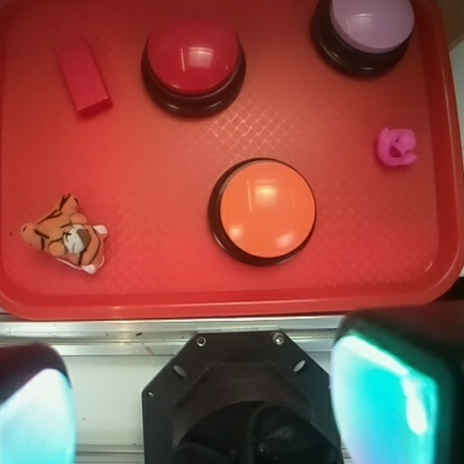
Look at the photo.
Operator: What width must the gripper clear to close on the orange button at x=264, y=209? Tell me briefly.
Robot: It measures about 3.1 inches.
